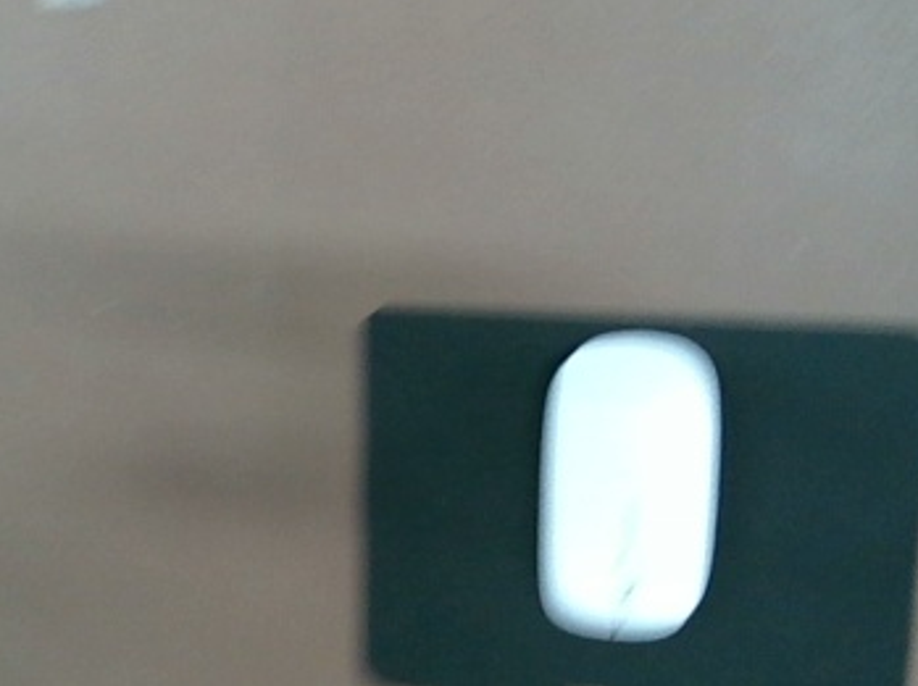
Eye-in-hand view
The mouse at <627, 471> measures 6.4 cm across.
